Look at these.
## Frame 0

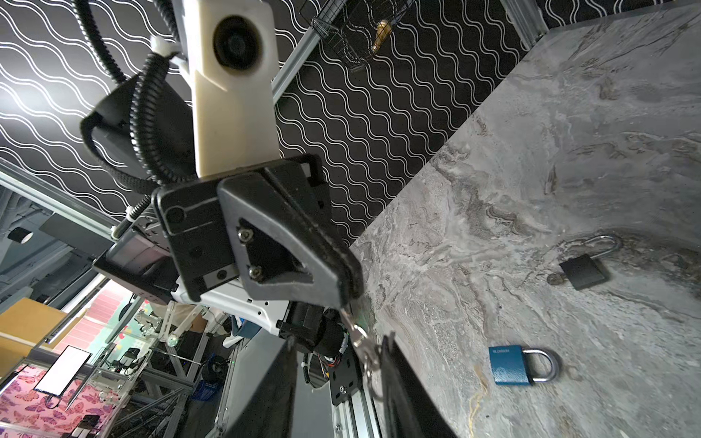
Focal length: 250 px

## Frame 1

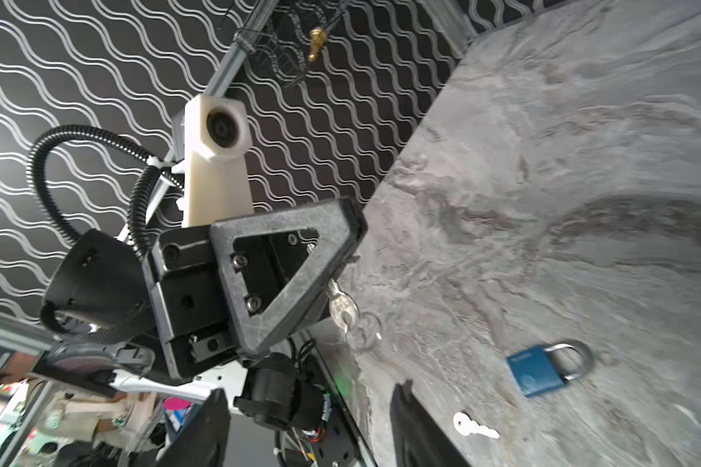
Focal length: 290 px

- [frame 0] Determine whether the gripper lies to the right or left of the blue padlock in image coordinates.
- left
